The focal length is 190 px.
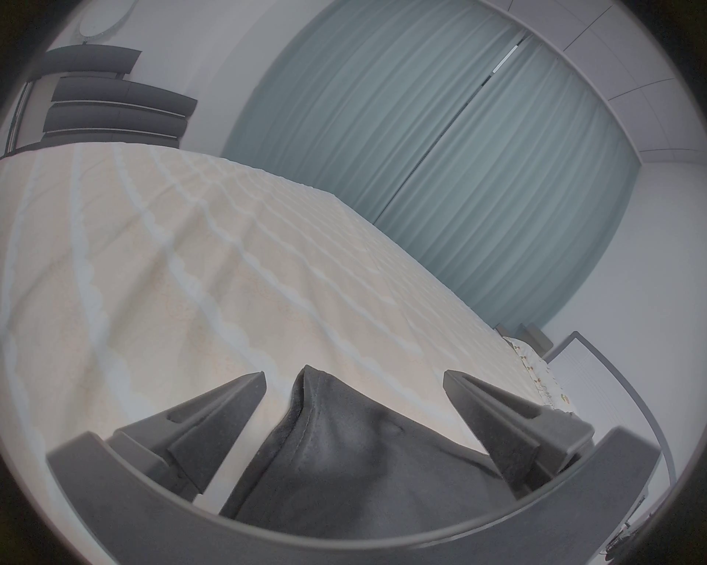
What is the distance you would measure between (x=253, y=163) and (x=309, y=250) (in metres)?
1.69

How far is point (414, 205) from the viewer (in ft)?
3.98

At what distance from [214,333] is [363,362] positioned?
13.2cm

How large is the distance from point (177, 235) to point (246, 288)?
91mm

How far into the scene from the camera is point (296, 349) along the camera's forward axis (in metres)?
0.15

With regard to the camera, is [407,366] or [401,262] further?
[401,262]

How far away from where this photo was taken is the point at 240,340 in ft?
0.40

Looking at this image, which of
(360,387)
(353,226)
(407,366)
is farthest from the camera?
(353,226)

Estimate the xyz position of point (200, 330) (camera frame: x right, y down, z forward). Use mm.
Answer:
(-101, 31, 105)

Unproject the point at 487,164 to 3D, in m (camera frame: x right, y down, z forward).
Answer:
(0.921, -0.803, 1.000)

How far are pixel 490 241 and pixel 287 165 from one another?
1.64 metres

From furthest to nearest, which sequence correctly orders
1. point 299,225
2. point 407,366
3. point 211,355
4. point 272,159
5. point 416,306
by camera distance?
point 272,159, point 416,306, point 299,225, point 407,366, point 211,355

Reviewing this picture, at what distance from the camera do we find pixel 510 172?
3.186 feet

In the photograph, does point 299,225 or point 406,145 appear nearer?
point 299,225

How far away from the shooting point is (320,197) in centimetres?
73.7

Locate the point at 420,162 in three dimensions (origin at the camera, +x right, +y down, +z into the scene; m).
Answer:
(0.459, -0.807, 1.113)

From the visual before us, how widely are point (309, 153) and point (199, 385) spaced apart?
160.3 centimetres

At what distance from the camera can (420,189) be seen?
1.17m

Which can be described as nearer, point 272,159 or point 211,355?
point 211,355

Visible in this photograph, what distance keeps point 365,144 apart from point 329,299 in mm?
1365

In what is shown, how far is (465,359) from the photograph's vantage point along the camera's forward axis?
34.6 cm

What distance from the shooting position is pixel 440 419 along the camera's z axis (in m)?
0.17

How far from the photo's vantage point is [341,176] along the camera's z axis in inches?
49.98
